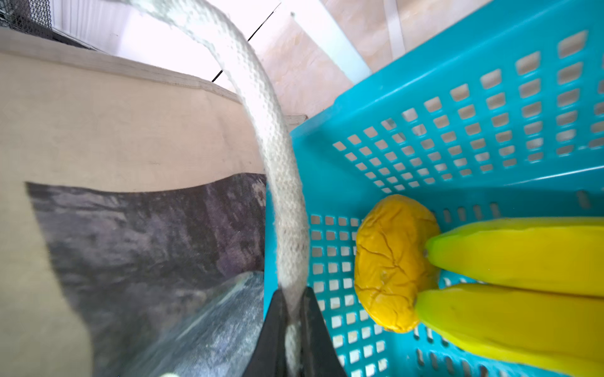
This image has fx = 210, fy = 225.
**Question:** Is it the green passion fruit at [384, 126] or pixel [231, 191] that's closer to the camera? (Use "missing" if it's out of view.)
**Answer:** missing

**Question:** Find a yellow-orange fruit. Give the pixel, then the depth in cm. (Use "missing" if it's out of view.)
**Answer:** [392, 261], 12.7 centimeters

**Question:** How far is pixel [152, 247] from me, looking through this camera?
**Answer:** about 12.0 centimeters

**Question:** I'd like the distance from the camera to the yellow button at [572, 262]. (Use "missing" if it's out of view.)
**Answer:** missing

